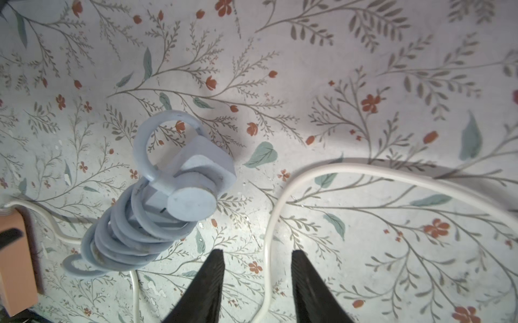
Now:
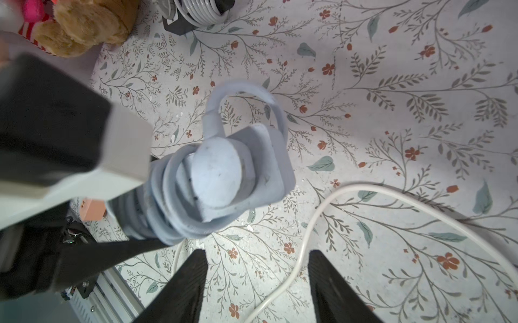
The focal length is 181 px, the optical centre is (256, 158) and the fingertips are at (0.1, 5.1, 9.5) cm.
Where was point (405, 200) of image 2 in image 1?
[372, 173]
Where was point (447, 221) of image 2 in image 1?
[426, 186]
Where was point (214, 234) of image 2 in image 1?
[169, 277]
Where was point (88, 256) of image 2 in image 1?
out of view
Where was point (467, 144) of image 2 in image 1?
[442, 65]
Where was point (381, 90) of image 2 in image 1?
[308, 17]
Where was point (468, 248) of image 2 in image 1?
[458, 206]
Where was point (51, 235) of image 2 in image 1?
out of view
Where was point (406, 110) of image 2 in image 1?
[350, 38]
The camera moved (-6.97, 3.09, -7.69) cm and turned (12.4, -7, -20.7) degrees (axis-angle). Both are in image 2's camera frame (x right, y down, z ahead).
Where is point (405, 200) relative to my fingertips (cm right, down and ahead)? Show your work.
Match in image 1: (372, 173)
Lens distortion: small
Without the rotation = (372, 173) rotated by (-12.4, 7, 20.7) degrees = (393, 269)
Parallax in y = 269 - 200 = 69 px
Pixels from centre = 269 - 158 = 111 px
Depth = (focal length * move down - pixels from centre * move ahead) / parallax = (181 * 3.09 - 111 * (-7.69)) / 69 = (559.29 - (-853.59)) / 69 = 1412.88 / 69 = 20.5 cm
Right of the camera ~ 16.9 cm
Down from the camera ~ 4.5 cm
Offset = (right, down, depth) - fingertips = (16.9, 4.5, 20.5) - (0.1, 5.1, 9.5) = (16.8, -0.6, 11.0) cm
Between the fingers? no
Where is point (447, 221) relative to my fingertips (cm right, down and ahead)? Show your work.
Match in image 1: (426, 186)
Lens distortion: small
Without the rotation = (426, 186) rotated by (-12.4, 7, 20.7) degrees = (460, 315)
Parallax in y = 315 - 221 = 94 px
Pixels from centre = 315 - 158 = 157 px
Depth = (focal length * move down - pixels from centre * move ahead) / parallax = (181 * 3.09 - 157 * (-7.69)) / 94 = (559.29 - (-1207.33)) / 94 = 1766.62 / 94 = 18.8 cm
Right of the camera ~ 19.8 cm
Down from the camera ~ 6.2 cm
Offset = (right, down, depth) - fingertips = (19.8, 6.2, 18.8) - (0.1, 5.1, 9.5) = (19.7, 1.1, 9.3) cm
Between the fingers? no
